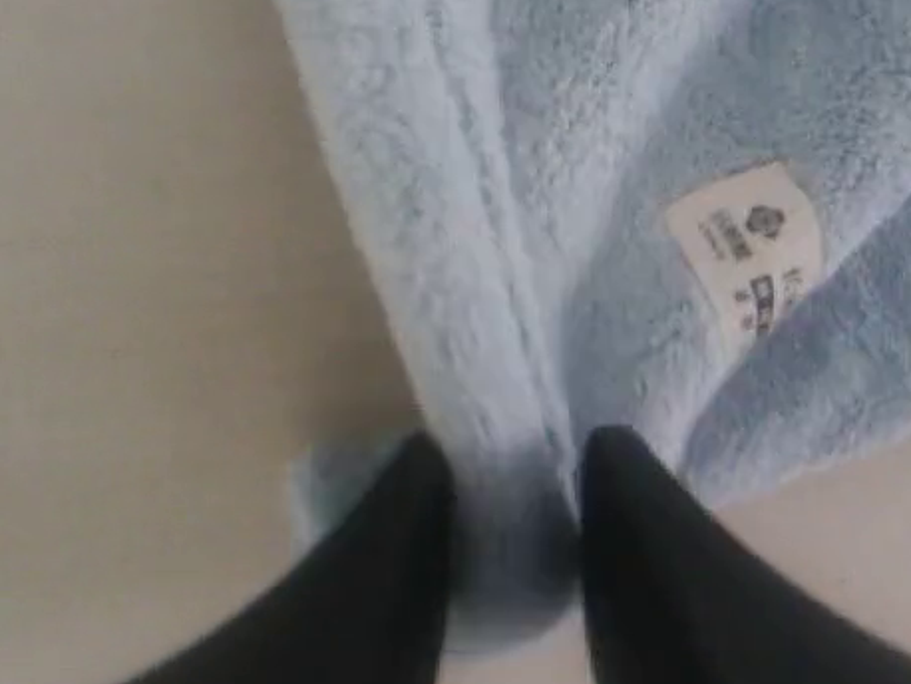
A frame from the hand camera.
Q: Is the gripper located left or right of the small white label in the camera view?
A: left
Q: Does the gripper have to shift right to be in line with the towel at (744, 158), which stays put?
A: yes
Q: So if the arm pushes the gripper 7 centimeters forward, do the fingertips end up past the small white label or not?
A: yes
